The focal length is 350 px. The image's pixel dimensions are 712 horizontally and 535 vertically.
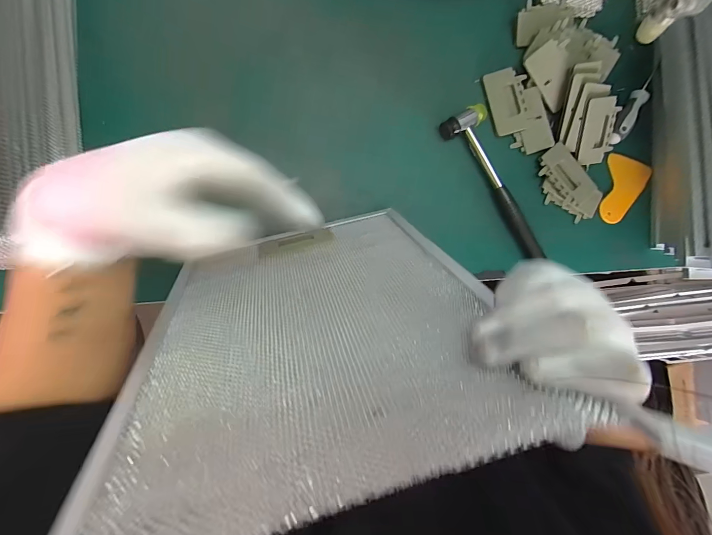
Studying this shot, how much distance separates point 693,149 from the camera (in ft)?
1.388

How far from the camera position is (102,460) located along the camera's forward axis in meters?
0.178

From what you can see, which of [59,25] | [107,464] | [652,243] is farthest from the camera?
[652,243]

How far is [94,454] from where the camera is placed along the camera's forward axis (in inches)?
7.03

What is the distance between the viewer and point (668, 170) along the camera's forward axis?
477 millimetres

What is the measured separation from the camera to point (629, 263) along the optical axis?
20.40 inches

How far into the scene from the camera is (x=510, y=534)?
0.218 meters

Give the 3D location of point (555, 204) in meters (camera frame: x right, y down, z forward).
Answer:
(0.278, -0.088, 0.493)

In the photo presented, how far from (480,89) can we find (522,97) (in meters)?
0.057

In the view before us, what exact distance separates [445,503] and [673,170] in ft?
1.668

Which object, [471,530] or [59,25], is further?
[59,25]

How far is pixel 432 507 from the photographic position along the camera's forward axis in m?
0.257

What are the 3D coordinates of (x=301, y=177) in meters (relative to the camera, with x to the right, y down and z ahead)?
(-0.069, -0.114, 0.450)

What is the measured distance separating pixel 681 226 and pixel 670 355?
47.0cm

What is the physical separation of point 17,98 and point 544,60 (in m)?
0.593

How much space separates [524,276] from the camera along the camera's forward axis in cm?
20.6

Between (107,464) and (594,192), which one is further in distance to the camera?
(594,192)

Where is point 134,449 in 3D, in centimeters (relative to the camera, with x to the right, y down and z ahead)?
(-11.9, 9.8, 19.0)

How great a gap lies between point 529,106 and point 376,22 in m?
0.236

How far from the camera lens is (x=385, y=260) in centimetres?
35.4

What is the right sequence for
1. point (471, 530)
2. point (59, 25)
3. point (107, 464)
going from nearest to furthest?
point (107, 464) < point (471, 530) < point (59, 25)

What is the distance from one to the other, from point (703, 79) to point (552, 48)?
0.551 ft
